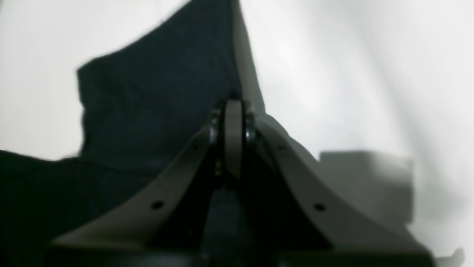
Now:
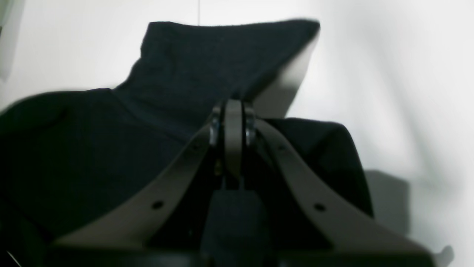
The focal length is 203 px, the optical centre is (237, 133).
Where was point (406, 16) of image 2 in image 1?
[419, 108]
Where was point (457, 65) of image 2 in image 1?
out of view
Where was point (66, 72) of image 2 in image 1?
[20, 134]
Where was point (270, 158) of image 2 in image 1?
on the gripper
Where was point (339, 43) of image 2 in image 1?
[334, 135]
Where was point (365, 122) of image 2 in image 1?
hidden
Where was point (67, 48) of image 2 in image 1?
[20, 105]
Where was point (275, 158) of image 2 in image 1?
on the gripper
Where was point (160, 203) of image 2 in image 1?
on the gripper
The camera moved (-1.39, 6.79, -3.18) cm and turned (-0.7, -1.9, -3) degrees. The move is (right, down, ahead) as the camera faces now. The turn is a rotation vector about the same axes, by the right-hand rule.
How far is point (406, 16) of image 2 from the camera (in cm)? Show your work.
In image 1: (419, 108)
Lens distortion: small
Without the rotation = (419, 108) rotated by (0.7, 1.9, 3) degrees = (433, 115)
Shift in y = 115 - 16 = 99 px
Pixels from centre = 115 - 133 = -18 px
Depth = (focal length × move down - pixels from centre × move ahead) / shift = (203 × 6.79 - (-18) × (-3.18)) / 99 = (1378.37 - 57.24) / 99 = 1321.13 / 99 = 13.3 cm
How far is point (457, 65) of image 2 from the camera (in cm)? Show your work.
In image 1: out of view, so can't triangulate
Estimated depth ≈ 11.8 cm
